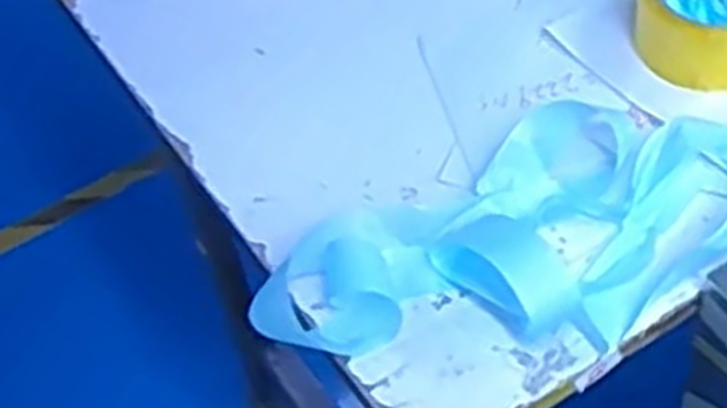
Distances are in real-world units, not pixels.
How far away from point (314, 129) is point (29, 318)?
3.468 feet

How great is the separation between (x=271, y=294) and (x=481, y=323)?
0.382 ft

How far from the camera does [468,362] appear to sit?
0.63 m

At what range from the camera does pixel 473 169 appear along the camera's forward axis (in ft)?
2.36

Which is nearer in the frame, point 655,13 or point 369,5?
point 655,13

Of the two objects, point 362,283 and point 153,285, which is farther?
point 153,285

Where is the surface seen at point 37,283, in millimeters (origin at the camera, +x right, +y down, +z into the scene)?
(-465, 114, 1718)

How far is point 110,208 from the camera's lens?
1.74 m

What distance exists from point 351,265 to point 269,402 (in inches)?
32.53

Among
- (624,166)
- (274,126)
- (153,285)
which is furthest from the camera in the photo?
(153,285)

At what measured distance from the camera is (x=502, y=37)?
2.599 ft

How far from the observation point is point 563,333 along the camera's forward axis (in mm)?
629

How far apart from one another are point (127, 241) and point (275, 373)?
0.48 metres

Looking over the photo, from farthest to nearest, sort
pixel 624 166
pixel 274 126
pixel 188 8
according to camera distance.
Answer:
pixel 188 8 → pixel 274 126 → pixel 624 166

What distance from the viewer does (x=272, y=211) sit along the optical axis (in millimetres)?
717

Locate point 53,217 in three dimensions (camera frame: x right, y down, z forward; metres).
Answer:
(-0.454, 0.021, 1.768)

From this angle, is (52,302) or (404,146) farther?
(52,302)

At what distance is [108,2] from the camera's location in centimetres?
85.8

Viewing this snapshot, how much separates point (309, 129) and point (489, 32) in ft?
0.47

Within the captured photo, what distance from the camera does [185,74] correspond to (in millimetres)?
807

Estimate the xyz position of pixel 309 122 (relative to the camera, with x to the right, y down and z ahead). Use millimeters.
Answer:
(-34, -52, 765)

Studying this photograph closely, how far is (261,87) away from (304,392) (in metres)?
0.59

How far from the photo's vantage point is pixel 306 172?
2.399ft
